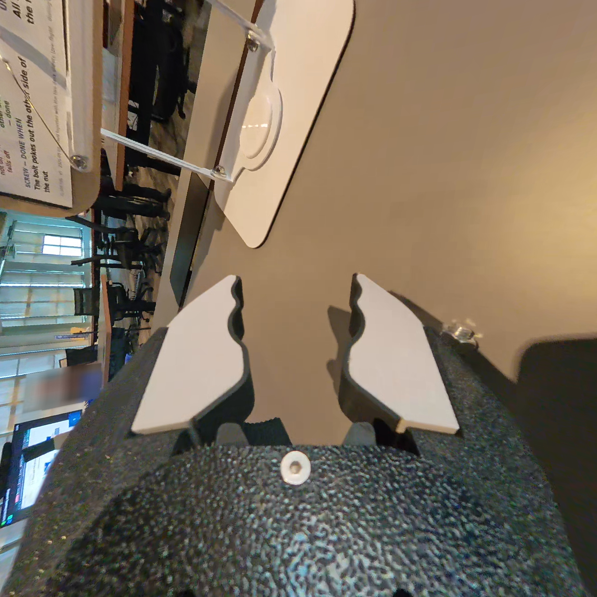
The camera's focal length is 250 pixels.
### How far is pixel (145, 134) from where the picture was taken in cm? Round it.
140

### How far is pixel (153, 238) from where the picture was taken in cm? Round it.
395

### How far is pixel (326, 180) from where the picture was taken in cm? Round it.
21

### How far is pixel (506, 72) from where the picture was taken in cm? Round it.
12

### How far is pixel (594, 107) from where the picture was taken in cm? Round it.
10

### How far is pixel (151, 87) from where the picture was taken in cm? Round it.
137

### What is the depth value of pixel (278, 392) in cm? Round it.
27

